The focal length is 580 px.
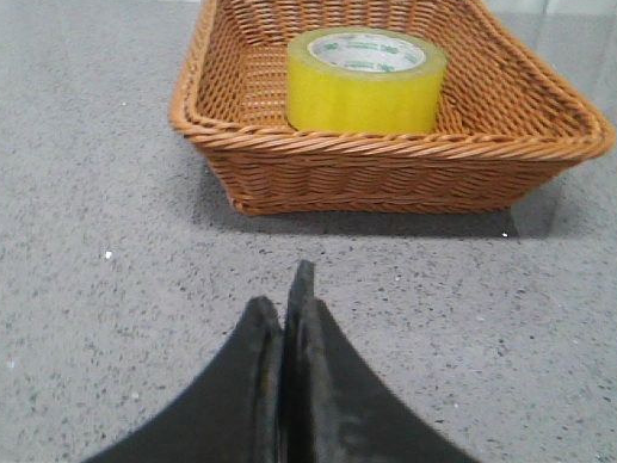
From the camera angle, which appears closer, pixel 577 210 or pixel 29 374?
pixel 29 374

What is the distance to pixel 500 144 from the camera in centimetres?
29.4

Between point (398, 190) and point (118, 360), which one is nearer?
point (118, 360)

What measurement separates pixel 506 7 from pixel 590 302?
1.863 ft

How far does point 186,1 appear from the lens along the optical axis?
0.721m

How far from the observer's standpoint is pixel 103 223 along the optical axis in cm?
33.0

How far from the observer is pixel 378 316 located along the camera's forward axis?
28.4cm

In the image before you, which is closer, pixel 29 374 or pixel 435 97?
pixel 29 374

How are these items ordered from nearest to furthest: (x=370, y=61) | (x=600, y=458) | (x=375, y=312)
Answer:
(x=600, y=458)
(x=375, y=312)
(x=370, y=61)

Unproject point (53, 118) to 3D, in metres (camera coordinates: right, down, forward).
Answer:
(-0.193, -0.085, 0.436)

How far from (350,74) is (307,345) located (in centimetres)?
29.6

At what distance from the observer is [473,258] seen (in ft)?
1.071

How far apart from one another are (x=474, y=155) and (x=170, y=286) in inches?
6.51

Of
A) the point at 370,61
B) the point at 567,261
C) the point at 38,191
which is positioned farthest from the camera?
the point at 370,61

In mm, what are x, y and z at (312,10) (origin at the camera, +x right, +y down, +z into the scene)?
(3, -213, 558)

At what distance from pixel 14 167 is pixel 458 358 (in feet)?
0.970

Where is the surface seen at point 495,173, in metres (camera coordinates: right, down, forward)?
(0.101, -0.031, 0.319)

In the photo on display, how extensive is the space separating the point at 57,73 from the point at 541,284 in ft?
1.406

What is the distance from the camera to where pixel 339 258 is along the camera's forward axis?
318mm

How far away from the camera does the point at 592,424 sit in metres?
0.243

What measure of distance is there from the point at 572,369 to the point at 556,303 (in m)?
0.044

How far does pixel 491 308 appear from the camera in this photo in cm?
29.4

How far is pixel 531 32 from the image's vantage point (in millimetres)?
685
